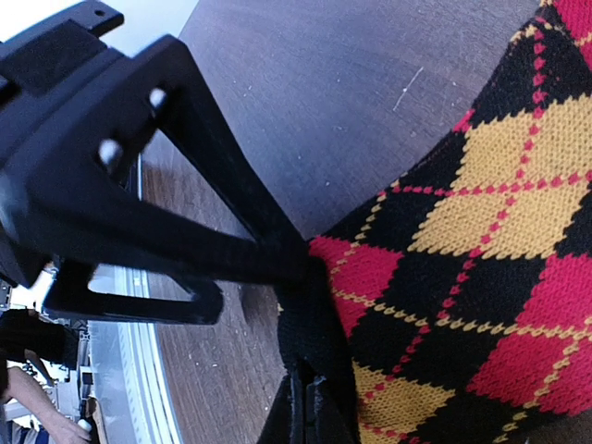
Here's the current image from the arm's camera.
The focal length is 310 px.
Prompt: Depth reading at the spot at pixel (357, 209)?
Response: 0.095 meters

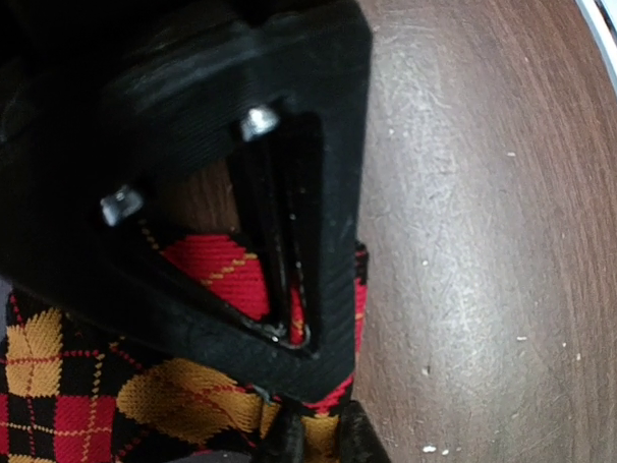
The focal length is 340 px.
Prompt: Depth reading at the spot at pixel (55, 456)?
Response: 0.087 meters

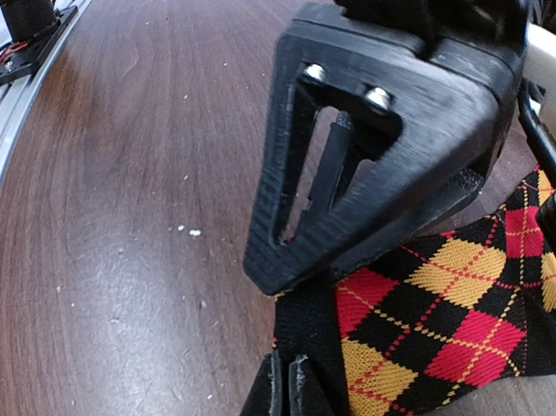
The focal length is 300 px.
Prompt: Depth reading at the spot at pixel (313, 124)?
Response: 0.089 meters

